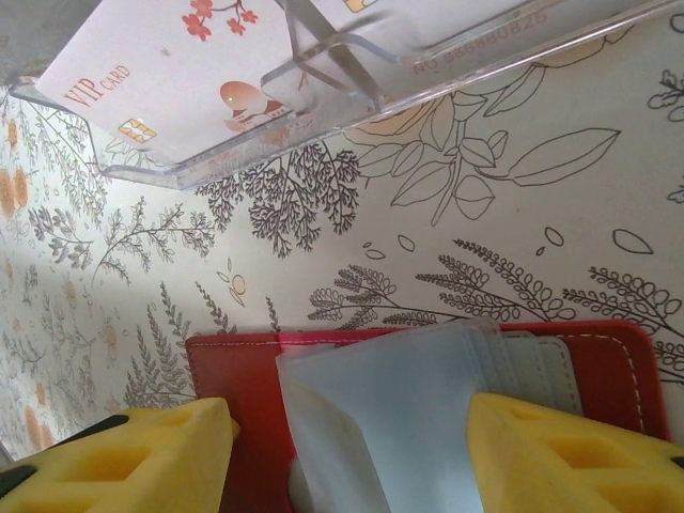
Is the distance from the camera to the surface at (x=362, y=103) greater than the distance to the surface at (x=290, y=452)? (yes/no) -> No
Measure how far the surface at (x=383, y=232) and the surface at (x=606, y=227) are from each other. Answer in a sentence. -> The distance is about 5.1 cm.
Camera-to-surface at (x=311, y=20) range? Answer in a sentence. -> It's about 8.4 cm away.
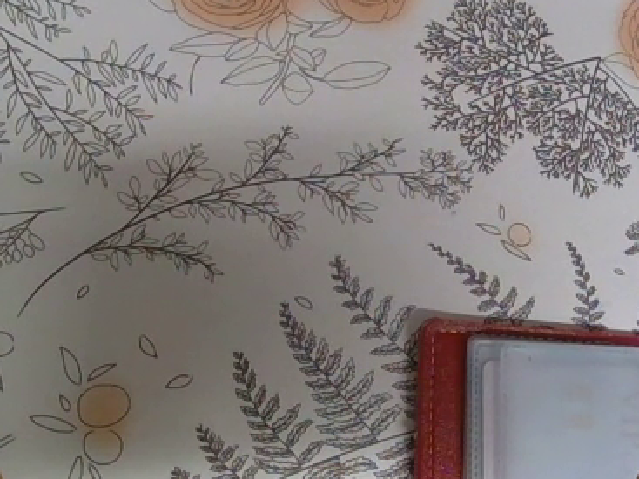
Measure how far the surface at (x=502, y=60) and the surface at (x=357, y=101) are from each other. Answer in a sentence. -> The distance is about 5.0 cm.
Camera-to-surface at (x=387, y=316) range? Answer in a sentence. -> It's about 19.0 cm away.
